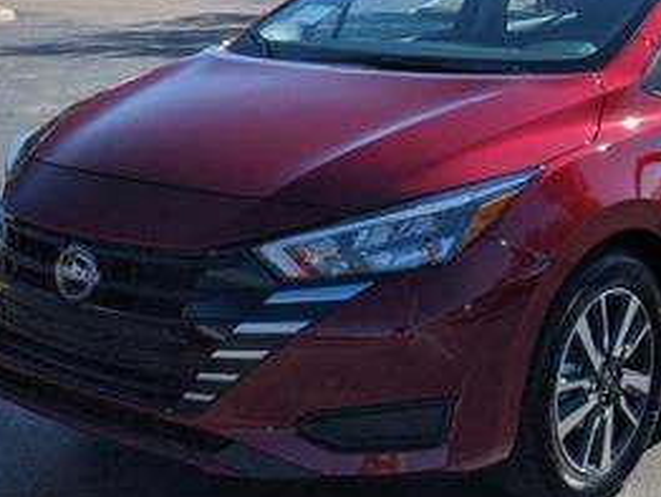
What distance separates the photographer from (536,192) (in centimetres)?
334

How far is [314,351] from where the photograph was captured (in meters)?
3.16

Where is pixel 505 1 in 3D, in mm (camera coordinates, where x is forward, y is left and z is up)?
(4370, -591, 839)

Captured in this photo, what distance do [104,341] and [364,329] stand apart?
690 millimetres

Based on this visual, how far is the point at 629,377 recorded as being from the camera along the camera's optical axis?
380 centimetres

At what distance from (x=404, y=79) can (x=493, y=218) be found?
766 mm

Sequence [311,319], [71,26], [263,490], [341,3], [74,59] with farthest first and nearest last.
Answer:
1. [71,26]
2. [74,59]
3. [341,3]
4. [263,490]
5. [311,319]

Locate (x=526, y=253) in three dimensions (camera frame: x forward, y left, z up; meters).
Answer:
(3.29, -0.49, -0.01)

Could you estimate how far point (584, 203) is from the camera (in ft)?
11.3

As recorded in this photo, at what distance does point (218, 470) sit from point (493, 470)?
79cm

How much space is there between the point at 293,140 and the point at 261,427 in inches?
30.5

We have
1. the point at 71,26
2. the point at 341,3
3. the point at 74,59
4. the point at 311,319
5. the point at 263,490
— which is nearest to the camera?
the point at 311,319

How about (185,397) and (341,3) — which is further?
(341,3)

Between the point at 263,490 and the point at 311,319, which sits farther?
the point at 263,490

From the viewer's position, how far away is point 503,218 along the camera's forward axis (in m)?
3.28

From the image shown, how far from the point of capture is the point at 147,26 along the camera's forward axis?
20.4 m

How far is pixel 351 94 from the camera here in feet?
12.4

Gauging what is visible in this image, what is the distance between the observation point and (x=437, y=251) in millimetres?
3208

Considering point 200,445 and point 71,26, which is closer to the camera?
point 200,445

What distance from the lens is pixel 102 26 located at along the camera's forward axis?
20.3 meters

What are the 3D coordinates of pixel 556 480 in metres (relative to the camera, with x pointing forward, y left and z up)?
(3.60, -0.62, -0.64)

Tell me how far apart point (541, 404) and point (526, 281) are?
39 cm

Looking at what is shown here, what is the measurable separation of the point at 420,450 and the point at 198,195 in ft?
2.78
